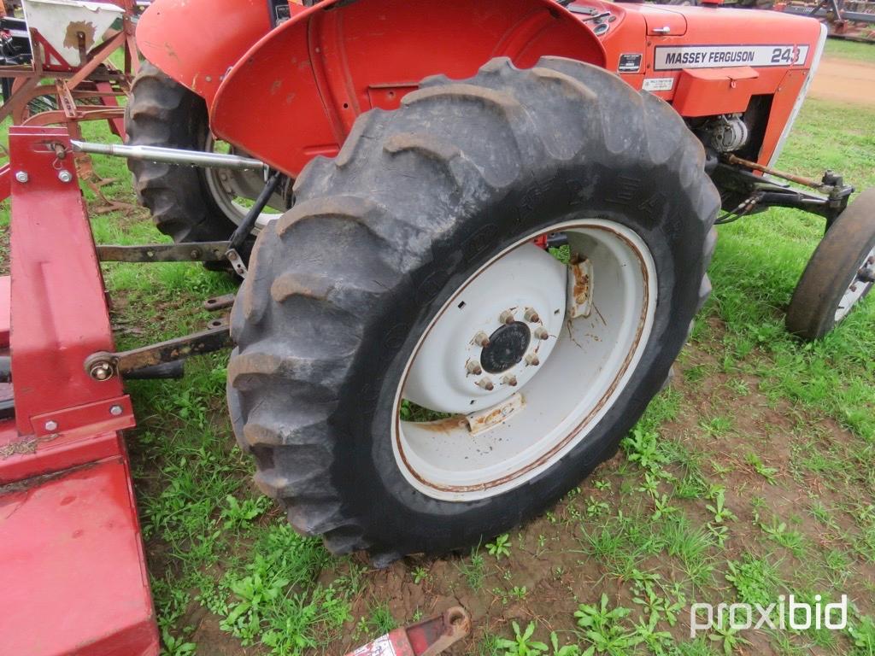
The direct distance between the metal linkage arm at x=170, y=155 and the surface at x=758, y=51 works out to 2.31m.
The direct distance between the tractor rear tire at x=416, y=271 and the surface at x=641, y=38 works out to 1.51m.
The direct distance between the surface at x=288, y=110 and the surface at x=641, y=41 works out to 1.32m.
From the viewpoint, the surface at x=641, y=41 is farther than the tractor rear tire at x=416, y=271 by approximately 0.99m.
